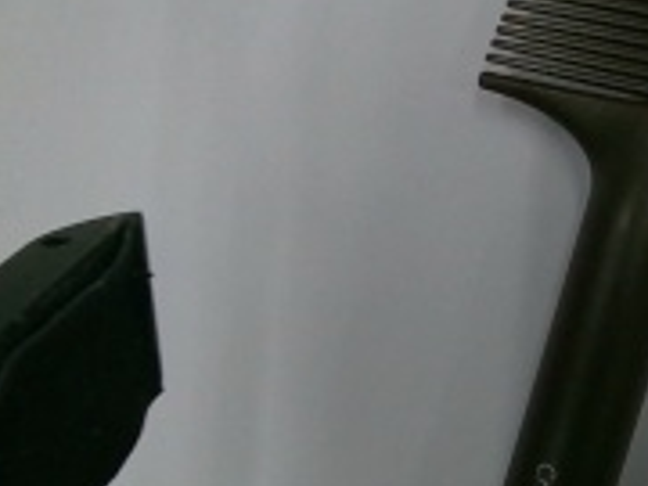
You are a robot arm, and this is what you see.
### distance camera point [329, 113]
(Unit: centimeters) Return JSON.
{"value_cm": 16.6}

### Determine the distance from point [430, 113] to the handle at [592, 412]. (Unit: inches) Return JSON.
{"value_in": 2.6}

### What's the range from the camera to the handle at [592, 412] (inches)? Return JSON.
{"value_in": 5.0}

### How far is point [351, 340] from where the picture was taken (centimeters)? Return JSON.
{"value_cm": 16.5}

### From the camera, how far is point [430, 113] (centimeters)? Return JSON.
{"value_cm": 15.5}

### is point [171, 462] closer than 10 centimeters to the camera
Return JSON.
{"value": false}

